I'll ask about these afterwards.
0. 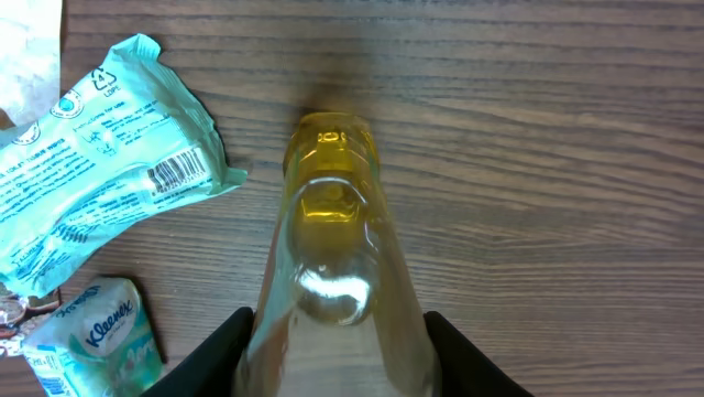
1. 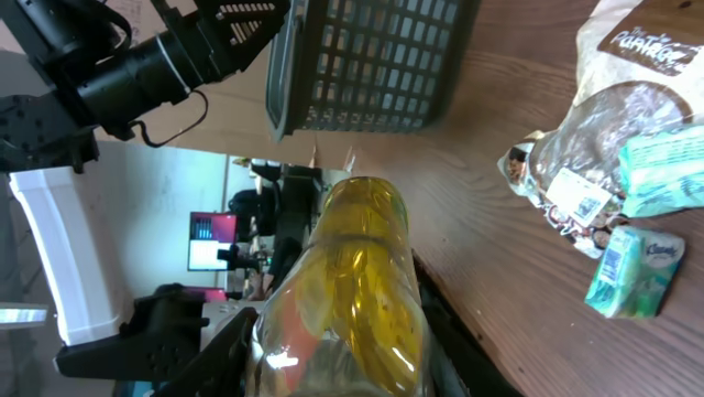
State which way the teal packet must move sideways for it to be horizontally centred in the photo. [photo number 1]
left
